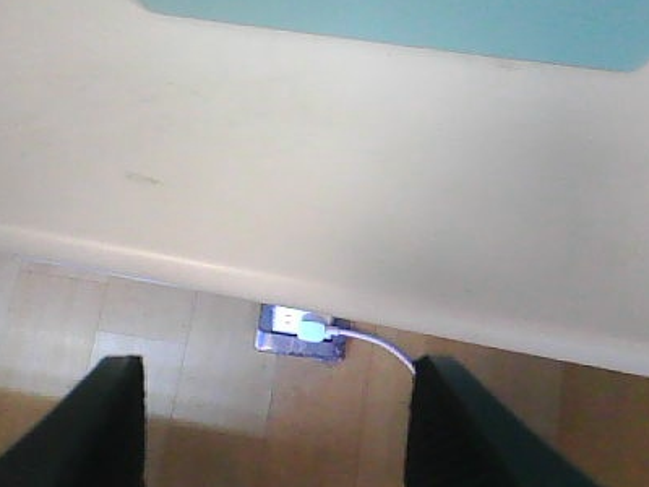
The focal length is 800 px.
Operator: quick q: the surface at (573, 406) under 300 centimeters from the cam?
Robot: yes
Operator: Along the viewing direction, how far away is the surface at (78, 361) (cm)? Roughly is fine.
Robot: about 112 centimeters
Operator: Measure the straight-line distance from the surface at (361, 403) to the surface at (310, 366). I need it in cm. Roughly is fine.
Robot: about 9 centimeters
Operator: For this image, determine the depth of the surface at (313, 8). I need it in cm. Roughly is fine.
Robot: about 34 centimeters
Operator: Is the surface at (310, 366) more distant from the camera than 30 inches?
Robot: yes
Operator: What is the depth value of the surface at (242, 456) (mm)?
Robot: about 1094 millimeters
